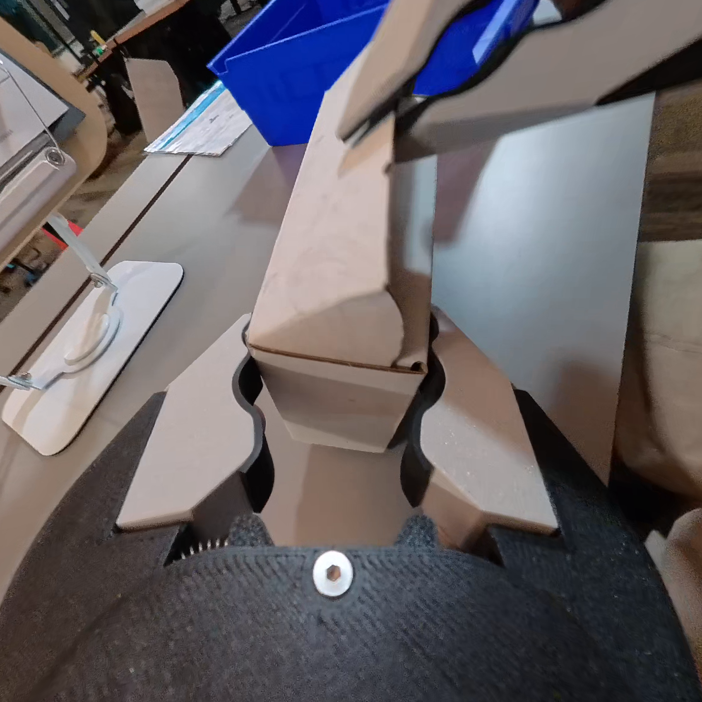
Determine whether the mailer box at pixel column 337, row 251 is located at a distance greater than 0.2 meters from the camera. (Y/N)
N
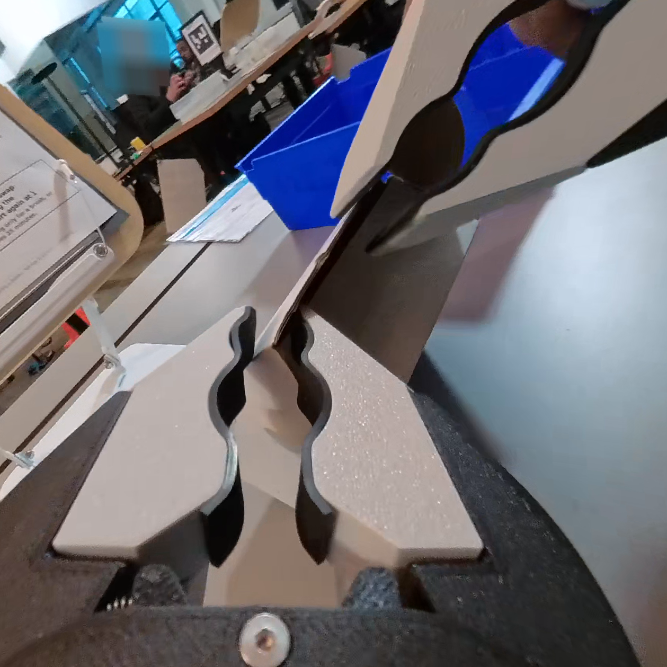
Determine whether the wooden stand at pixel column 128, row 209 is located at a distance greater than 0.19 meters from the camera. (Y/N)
Y
